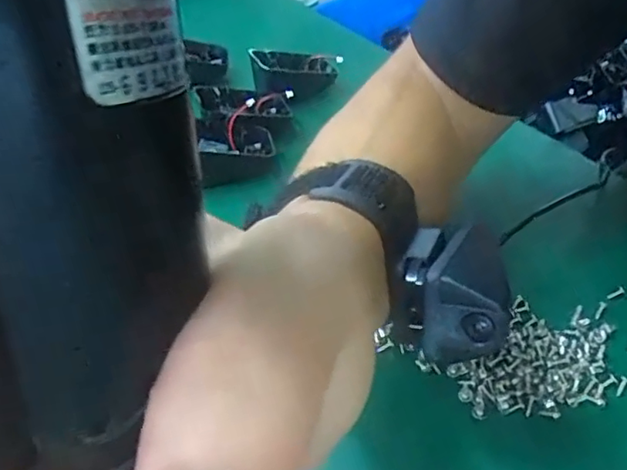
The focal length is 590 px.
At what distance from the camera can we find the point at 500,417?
0.859 feet

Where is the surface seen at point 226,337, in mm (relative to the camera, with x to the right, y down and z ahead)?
(-11, 13, 76)

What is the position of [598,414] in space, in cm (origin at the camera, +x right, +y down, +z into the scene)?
(12.7, 8.0, 25.9)

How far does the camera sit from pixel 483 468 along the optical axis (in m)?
0.25

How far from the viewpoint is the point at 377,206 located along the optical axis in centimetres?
21.1

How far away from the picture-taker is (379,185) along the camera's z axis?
216 millimetres

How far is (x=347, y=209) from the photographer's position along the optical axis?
20.8 centimetres

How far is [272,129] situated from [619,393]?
292mm

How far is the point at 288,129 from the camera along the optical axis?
457mm

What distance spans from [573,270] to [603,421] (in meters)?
0.09

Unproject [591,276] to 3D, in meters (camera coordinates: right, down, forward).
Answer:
(0.152, 0.023, 0.317)

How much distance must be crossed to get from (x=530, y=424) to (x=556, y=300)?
7.6 centimetres

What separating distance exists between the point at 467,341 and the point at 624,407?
0.12 meters

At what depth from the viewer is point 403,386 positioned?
272 millimetres

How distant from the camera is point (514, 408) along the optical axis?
26.3cm

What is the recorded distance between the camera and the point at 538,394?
0.27 m
